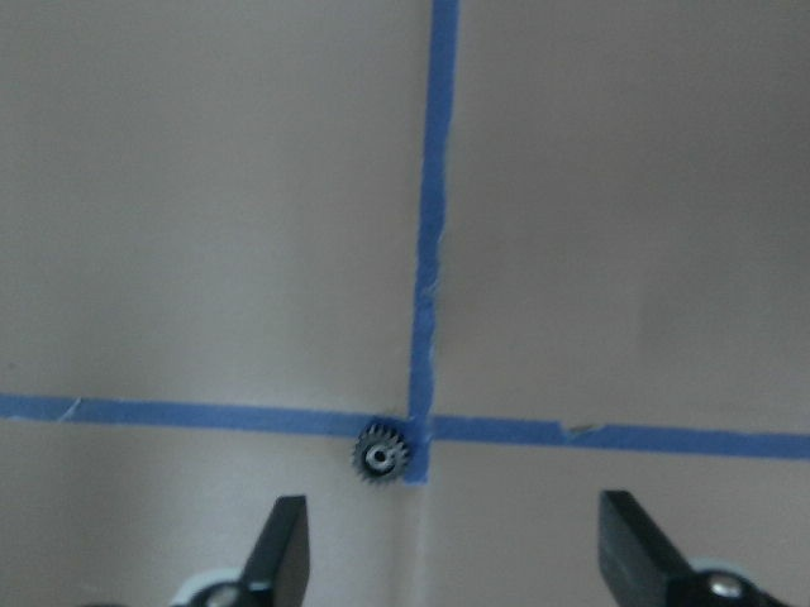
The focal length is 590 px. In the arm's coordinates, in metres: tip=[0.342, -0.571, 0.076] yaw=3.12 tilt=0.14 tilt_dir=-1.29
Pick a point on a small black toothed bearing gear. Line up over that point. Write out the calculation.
Small black toothed bearing gear: pixel (381, 455)
Spot straight below the gripper: (446, 451)
Gap right in the picture ≈ -0.026 m
Gap up in the picture ≈ -0.002 m
Picture right, in the arm's axes = (cos(yaw), sin(yaw)) = (cos(3.12), sin(3.12)) = (-1.000, 0.022)
Picture up, in the arm's axes = (-sin(yaw), cos(yaw)) = (-0.022, -1.000)
Move = gap right · picture right + gap up · picture up = -0.026 · (-1.000, 0.022) + (-0.002) · (-0.022, -1.000) = (0.026, 0.001) m
Goal = tip + move = (0.342, -0.571) + (0.026, 0.001) = (0.368, -0.570) m
Length of the move = √(0.026² + 0.001²) = 0.026 m
Lined up before the move (within 0.02 m)? 0.026 ≥ 0.02, so no
